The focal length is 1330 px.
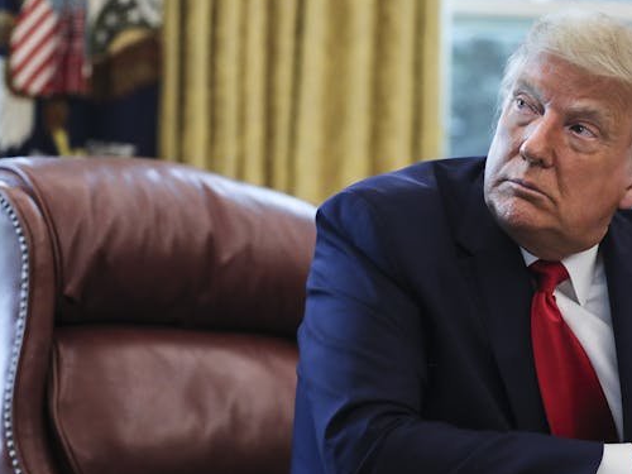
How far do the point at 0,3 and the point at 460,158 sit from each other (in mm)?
1808

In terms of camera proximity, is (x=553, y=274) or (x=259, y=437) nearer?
(x=553, y=274)

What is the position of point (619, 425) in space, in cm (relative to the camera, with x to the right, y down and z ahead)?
(42, 26, 183)

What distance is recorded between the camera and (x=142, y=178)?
7.80 ft

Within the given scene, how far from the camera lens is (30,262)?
2028 millimetres

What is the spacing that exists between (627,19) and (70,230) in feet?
8.96

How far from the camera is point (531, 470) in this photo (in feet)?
4.98

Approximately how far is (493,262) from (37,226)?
705 mm

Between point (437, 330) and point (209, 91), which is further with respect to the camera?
point (209, 91)

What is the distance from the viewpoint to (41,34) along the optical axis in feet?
11.5

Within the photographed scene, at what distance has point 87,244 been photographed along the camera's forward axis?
7.09 feet

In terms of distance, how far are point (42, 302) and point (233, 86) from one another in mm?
1776

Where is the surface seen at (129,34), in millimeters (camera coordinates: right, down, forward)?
(-500, -543, 3600)

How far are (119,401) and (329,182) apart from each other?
1.77m

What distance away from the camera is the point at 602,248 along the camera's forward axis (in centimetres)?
204

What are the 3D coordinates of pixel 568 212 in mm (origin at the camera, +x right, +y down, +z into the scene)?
(362, -35, 1899)

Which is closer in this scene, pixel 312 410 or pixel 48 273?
pixel 312 410

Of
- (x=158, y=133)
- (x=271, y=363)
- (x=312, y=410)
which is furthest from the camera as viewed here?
(x=158, y=133)

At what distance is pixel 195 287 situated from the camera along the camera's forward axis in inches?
92.3

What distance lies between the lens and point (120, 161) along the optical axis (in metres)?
2.41

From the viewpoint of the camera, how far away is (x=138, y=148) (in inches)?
143

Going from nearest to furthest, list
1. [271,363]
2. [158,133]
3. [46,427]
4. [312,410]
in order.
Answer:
[312,410] < [46,427] < [271,363] < [158,133]

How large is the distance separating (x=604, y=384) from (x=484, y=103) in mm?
2611
